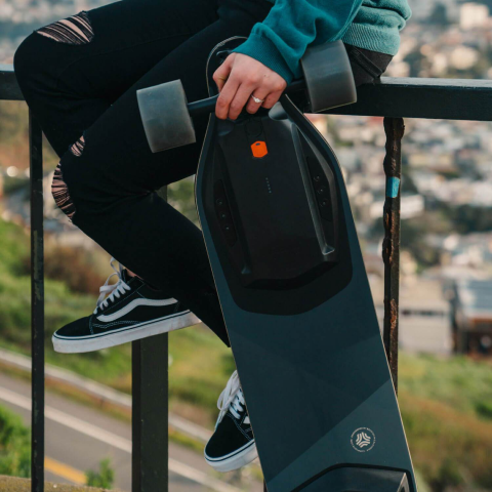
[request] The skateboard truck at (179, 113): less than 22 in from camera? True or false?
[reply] false
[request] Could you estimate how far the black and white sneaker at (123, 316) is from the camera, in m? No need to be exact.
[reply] Around 1.55 m.
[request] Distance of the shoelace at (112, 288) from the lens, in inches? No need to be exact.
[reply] I'd say 64 in.
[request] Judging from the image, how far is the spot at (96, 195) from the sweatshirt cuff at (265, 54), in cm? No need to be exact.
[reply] 32 cm or so.
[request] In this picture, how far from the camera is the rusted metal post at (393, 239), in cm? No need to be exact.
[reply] Maybe 149 cm.
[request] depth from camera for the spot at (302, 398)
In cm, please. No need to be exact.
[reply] That's 139 cm.
